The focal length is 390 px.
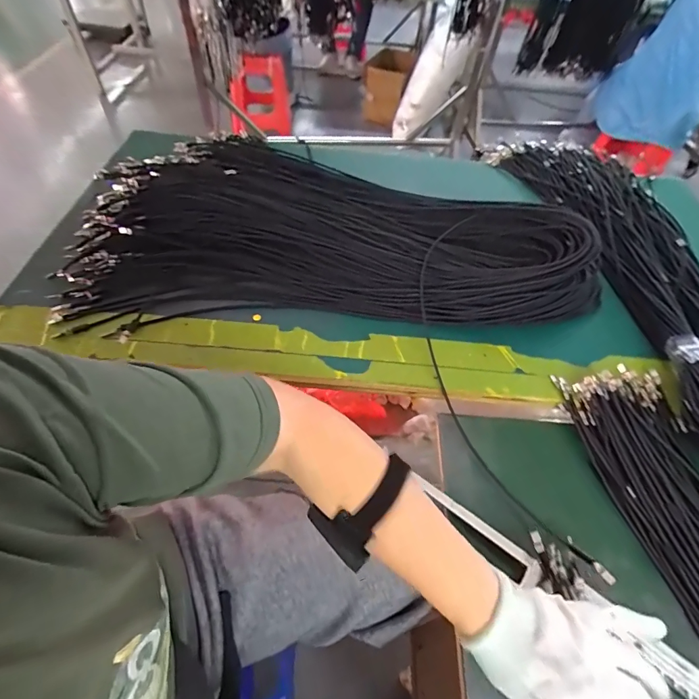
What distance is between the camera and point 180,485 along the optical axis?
0.891 feet

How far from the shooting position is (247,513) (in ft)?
1.569

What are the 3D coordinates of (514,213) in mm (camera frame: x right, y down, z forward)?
(252, -208, 601)

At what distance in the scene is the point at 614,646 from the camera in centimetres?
30.5

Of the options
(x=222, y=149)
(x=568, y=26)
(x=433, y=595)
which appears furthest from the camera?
(x=568, y=26)

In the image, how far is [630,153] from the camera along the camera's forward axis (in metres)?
2.026

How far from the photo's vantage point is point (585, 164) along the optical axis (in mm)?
807

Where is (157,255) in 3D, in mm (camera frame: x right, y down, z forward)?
(-283, -138, 580)

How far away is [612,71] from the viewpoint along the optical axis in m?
2.013

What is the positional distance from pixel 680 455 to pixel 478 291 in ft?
1.010

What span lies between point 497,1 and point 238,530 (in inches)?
78.47

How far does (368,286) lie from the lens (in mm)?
576

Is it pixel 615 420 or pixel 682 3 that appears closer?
pixel 615 420

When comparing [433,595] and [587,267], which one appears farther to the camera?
[587,267]

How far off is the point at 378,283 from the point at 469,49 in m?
1.726

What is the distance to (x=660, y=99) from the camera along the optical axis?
1.774 m

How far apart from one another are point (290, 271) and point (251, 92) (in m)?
2.005

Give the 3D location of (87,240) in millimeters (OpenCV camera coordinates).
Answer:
(-387, -161, 582)

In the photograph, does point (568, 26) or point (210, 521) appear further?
point (568, 26)

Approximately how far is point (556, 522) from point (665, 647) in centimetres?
12.9

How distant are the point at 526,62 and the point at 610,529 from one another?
90.95 inches

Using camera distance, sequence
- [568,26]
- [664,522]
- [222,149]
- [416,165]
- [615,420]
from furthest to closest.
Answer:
[568,26]
[416,165]
[222,149]
[615,420]
[664,522]

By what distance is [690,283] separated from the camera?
604mm
